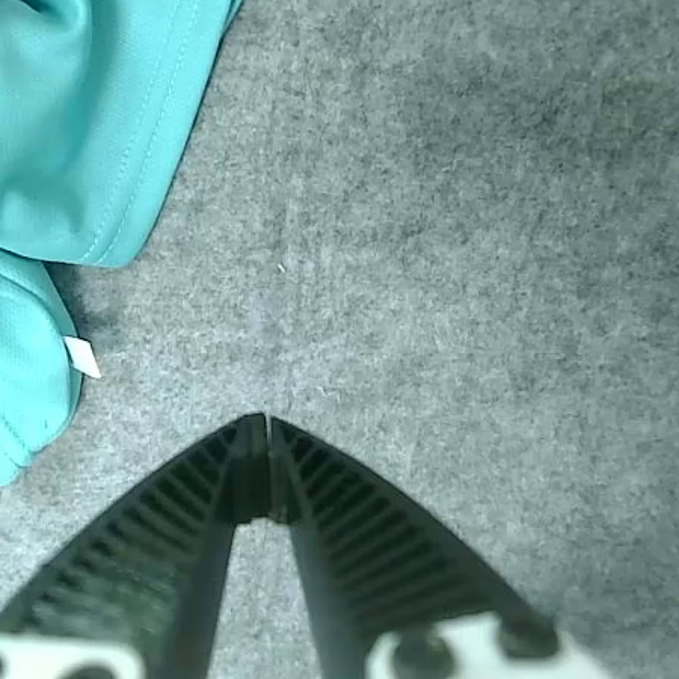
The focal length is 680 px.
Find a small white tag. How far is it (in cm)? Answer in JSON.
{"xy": [79, 347], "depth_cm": 22.4}
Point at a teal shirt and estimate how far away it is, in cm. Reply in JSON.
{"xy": [49, 159], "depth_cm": 20.0}
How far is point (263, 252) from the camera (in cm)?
22.4
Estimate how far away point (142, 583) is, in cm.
8.8
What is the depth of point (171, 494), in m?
0.109
